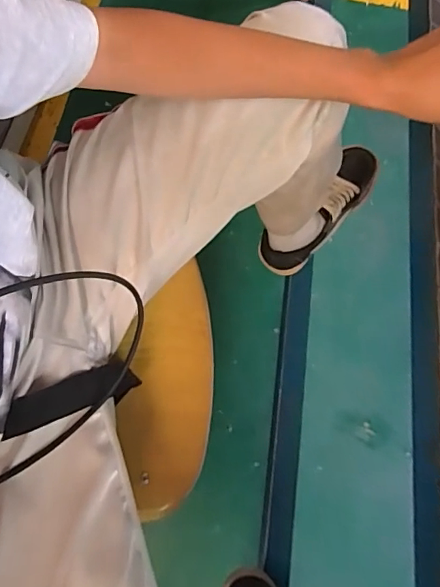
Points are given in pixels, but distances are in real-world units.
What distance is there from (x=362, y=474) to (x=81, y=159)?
88.0 cm

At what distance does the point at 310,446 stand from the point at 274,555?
1.089ft

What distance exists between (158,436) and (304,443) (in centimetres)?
56.5

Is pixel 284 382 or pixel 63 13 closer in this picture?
pixel 63 13

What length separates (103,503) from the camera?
441 mm

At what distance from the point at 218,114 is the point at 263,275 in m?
0.72

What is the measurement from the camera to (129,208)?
17.91 inches

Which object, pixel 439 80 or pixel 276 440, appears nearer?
pixel 439 80

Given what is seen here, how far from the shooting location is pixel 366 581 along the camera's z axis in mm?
1057

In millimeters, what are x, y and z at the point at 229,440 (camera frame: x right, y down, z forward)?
(-1, 271, 1096)

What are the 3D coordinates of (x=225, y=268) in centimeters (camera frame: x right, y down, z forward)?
(0.1, -7.9, 114.7)

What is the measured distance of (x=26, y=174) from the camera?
46.2cm

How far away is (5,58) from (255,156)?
0.26m

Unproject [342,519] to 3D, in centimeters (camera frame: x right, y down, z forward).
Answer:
(20.4, 38.4, 108.2)

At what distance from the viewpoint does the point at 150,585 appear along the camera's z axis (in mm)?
447

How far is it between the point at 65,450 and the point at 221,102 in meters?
0.34

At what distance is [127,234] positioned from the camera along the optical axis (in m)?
0.47

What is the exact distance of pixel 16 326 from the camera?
381mm

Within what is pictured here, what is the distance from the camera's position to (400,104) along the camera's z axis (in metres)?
0.37

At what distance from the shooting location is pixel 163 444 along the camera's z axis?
614 millimetres

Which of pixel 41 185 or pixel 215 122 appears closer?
pixel 215 122

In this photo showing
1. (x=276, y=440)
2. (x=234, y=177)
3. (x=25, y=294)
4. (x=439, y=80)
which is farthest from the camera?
(x=276, y=440)

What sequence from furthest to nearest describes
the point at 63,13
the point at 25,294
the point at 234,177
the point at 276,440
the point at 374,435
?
the point at 374,435 → the point at 276,440 → the point at 234,177 → the point at 25,294 → the point at 63,13
